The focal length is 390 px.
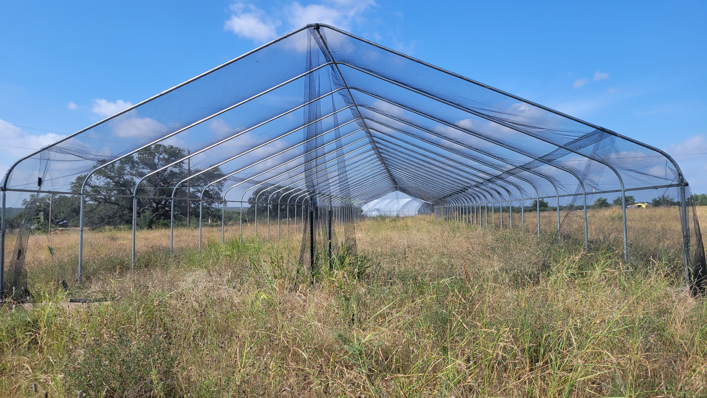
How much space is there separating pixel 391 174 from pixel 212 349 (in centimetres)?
1638

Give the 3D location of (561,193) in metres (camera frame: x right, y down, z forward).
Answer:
(4.79, -0.12, 8.98)

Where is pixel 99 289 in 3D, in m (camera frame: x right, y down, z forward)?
(-2.97, 1.06, 4.57)

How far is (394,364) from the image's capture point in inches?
104

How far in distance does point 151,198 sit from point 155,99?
3489mm

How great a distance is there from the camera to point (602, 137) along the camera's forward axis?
544cm

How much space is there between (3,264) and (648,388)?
6910mm

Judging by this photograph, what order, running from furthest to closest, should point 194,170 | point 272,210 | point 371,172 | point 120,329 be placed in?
1. point 371,172
2. point 272,210
3. point 194,170
4. point 120,329

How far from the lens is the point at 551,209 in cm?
973

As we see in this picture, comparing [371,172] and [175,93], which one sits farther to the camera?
[371,172]

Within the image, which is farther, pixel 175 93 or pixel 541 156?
pixel 541 156

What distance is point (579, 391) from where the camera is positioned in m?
2.43

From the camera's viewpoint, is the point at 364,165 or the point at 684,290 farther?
the point at 364,165

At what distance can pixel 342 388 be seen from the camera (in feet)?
8.13

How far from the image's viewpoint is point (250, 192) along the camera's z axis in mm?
11586

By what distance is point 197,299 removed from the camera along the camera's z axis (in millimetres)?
3891

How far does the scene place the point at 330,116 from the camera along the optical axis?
7352 mm

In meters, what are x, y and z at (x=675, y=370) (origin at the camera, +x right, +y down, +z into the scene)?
(2.15, 1.14, 2.60)

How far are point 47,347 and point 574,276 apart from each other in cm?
570

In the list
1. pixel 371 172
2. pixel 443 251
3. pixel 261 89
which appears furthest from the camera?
pixel 371 172

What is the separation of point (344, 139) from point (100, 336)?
7059mm

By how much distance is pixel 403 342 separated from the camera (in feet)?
9.50

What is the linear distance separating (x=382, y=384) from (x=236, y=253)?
460 centimetres
